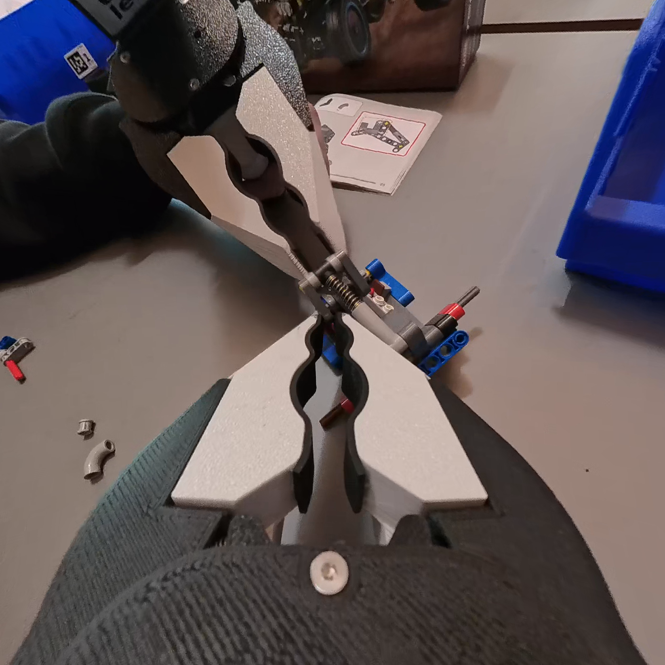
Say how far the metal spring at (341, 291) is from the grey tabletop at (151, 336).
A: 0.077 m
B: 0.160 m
B
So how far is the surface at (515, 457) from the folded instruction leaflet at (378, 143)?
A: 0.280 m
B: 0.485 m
A
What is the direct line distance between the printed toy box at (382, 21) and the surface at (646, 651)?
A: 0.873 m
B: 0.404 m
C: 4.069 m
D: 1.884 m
B
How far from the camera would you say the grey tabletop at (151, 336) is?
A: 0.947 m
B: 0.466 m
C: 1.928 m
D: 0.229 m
D
